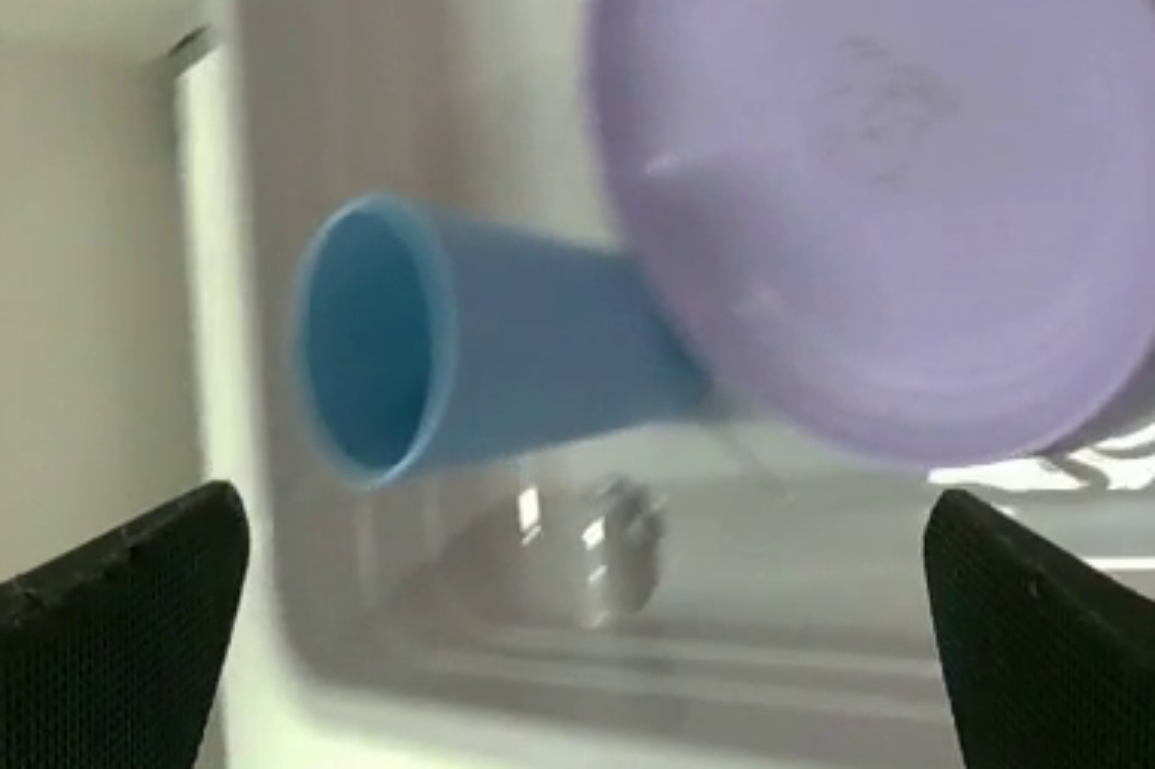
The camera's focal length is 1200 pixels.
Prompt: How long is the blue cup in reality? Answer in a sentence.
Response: It's 12.0 cm long.

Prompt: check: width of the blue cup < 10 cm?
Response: yes

